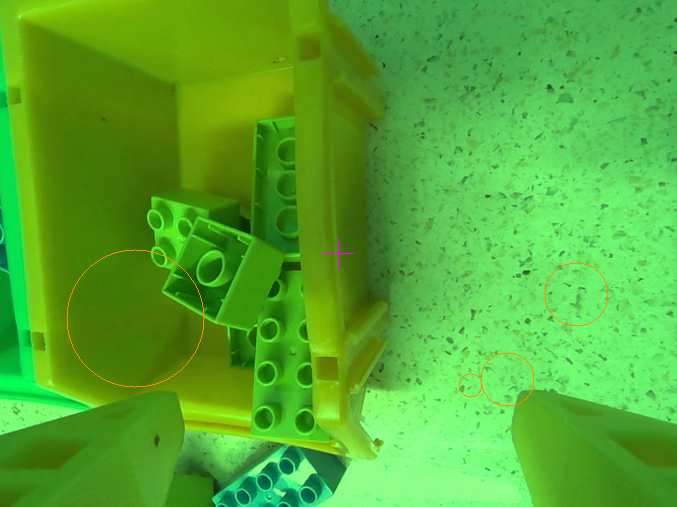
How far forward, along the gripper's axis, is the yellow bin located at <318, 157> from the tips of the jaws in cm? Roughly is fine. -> 5
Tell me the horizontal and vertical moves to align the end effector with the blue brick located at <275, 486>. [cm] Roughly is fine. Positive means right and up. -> -3, -11
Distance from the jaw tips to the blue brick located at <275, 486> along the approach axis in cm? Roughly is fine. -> 6
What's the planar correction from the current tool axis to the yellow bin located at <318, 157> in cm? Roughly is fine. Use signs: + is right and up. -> -1, 5
